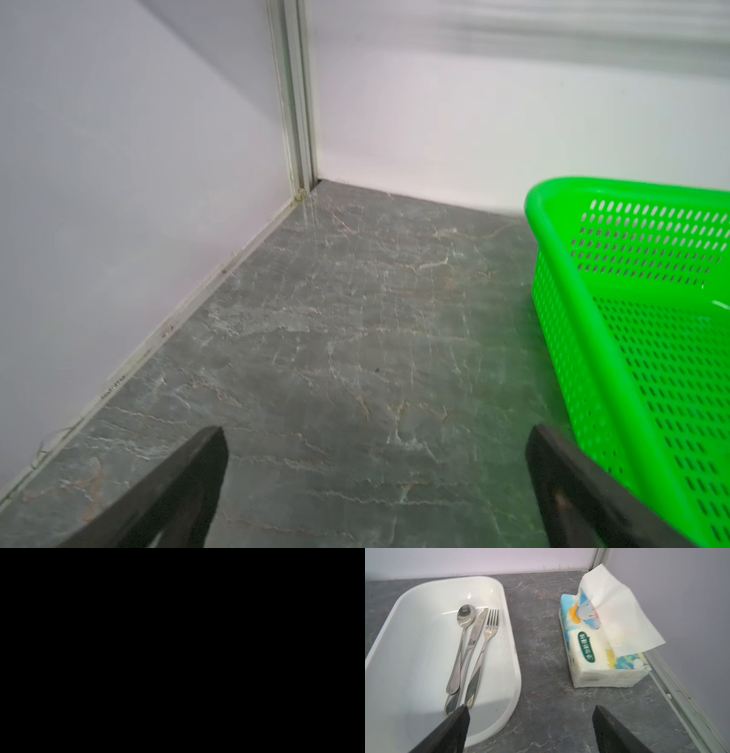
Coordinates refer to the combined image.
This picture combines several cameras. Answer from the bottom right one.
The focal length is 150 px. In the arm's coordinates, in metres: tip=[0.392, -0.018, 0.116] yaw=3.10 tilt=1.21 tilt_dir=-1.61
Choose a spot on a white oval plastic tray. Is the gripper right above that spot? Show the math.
White oval plastic tray: pixel (516, 667)
Where the gripper would land: (530, 742)
Error right in the picture ≈ -0.014 m
Error up in the picture ≈ 0.054 m
Picture right, in the arm's axes = (cos(yaw), sin(yaw)) = (cos(3.10), sin(3.10)) = (-0.999, 0.042)
Picture up, in the arm's axes = (-sin(yaw), cos(yaw)) = (-0.042, -0.999)
Move = error right × picture right + error up × picture up = -0.014 × (-0.999, 0.042) + 0.054 × (-0.042, -0.999) = (0.012, -0.055) m
Target = tip + move = (0.392, -0.018) + (0.012, -0.055) = (0.404, -0.073) m
Length of the move = √(0.012² + (-0.055)²) = 0.056 m
Lined up (within 0.02 m)? 0.056 ≥ 0.02, so no
